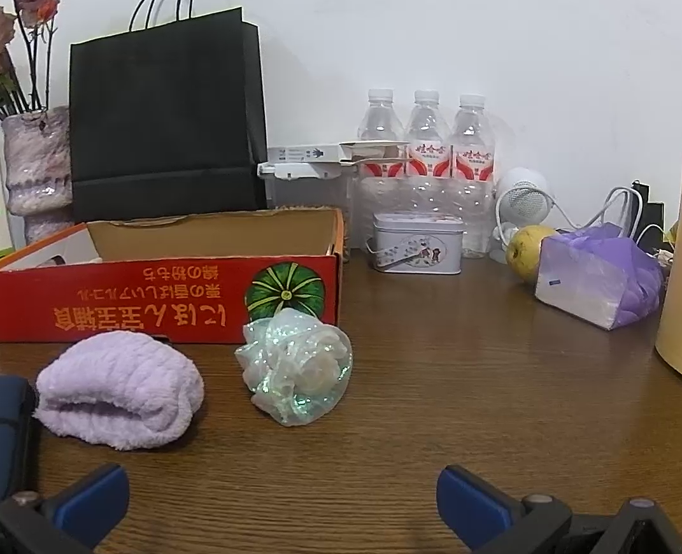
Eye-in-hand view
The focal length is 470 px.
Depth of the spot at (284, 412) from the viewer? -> Approx. 25 cm.
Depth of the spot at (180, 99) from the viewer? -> Approx. 53 cm.
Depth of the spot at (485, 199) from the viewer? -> Approx. 62 cm.
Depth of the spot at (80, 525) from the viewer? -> Approx. 8 cm.
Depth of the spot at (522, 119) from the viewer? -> Approx. 63 cm.
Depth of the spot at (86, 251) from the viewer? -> Approx. 54 cm.
